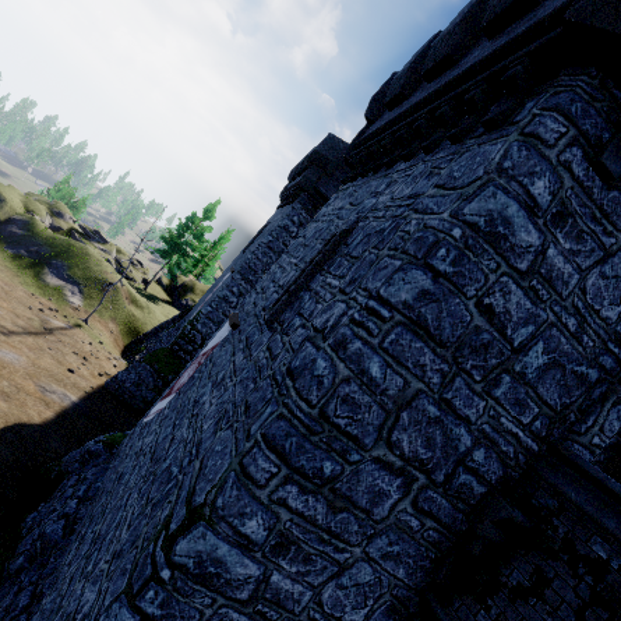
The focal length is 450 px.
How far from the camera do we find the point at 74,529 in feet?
34.0

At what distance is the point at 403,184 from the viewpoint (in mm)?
7628

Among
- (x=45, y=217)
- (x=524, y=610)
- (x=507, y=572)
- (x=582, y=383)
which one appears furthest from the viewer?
(x=45, y=217)

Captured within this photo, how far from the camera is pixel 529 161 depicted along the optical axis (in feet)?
15.8

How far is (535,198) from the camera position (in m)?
4.85

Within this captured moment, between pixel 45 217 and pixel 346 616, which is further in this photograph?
pixel 45 217

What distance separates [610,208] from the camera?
5033mm

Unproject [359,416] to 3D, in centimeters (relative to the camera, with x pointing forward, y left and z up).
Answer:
(496, -57, -119)

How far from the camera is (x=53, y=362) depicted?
21.9 metres

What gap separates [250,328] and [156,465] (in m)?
3.28

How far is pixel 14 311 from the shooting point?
24.6m

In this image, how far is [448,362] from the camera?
5.03 metres

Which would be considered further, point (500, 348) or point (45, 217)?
point (45, 217)

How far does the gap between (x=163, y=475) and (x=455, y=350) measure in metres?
5.13

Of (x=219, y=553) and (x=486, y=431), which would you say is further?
(x=486, y=431)

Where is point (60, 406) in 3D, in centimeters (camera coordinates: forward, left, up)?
(1885, 993, -389)

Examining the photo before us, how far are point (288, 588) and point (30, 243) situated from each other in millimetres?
36306

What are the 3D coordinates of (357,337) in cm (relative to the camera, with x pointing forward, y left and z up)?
(498, -55, -30)

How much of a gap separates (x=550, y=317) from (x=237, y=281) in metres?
20.3

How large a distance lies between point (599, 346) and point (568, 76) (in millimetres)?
3270

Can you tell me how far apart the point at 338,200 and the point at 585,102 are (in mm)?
8008

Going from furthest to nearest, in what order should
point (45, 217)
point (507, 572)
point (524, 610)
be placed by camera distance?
point (45, 217) → point (507, 572) → point (524, 610)

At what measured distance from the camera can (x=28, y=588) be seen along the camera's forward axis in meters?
8.88
